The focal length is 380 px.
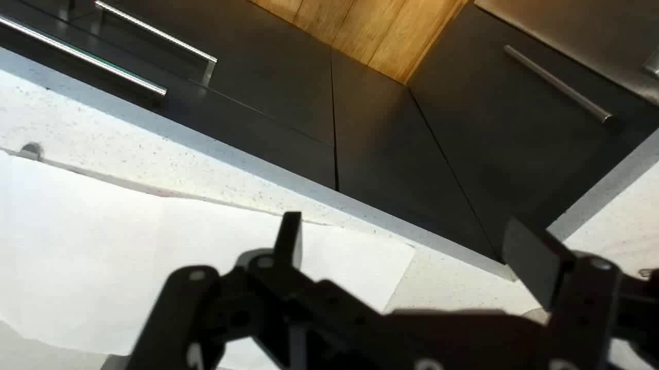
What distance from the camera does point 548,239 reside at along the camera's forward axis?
0.437 feet

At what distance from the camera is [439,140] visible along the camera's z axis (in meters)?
0.916

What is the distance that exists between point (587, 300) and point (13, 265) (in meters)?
0.562

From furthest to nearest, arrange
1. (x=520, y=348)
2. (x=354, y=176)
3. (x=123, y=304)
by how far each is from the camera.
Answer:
1. (x=354, y=176)
2. (x=123, y=304)
3. (x=520, y=348)

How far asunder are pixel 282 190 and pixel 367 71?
830 mm

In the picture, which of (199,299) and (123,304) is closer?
(199,299)

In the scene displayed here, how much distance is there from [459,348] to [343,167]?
0.499 metres

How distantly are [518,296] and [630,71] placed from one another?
342 mm

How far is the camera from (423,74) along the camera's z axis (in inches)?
46.42

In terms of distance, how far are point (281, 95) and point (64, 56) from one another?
325mm

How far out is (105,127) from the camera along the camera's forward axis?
379 mm

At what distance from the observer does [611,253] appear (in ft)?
1.620

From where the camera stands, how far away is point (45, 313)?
18.99 inches

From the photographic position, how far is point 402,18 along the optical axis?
116.5 centimetres

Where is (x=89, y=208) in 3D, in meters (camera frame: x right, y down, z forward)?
(-0.260, 0.024, 0.406)

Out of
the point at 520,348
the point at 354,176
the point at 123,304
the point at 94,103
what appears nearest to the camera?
the point at 520,348

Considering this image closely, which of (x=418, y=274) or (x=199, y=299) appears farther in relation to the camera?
(x=418, y=274)

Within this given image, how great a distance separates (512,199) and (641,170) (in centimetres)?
20.3

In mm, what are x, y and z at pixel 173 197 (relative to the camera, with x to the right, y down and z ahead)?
(-170, 12, 409)

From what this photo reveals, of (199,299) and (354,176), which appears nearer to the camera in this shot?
(199,299)

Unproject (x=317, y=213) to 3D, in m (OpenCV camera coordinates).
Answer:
(-0.016, 0.032, 0.446)

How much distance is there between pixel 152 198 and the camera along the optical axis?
1.322 ft

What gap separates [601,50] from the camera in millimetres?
568
